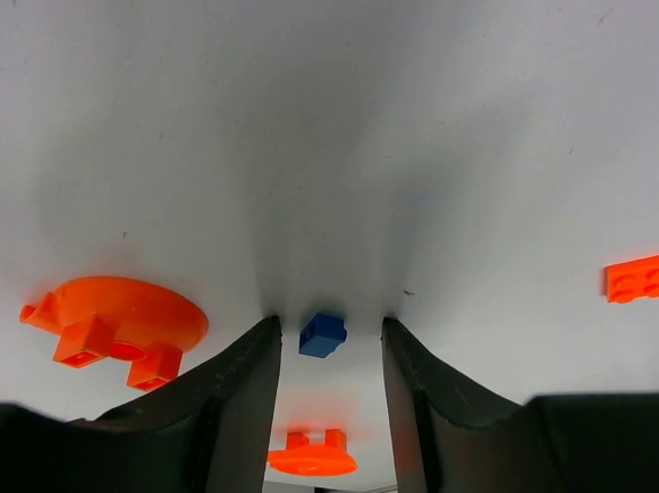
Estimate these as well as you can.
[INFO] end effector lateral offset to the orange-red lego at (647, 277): 88 mm right
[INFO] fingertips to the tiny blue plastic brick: 8 mm
